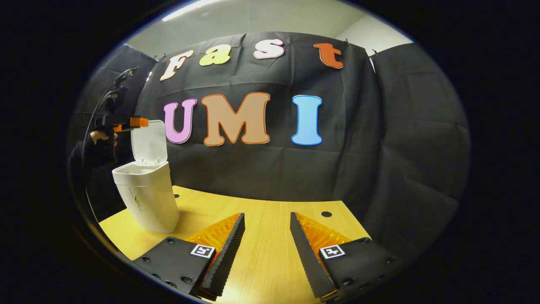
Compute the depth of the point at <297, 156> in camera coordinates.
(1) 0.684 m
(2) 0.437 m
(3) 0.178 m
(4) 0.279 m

1

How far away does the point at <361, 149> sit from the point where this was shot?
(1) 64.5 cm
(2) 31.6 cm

1

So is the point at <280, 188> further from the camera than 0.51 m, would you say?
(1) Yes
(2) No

1

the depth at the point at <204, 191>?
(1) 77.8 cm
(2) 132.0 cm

1

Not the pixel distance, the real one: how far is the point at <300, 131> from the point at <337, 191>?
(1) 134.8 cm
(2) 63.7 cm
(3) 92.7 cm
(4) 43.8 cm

4

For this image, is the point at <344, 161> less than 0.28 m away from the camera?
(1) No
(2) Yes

1

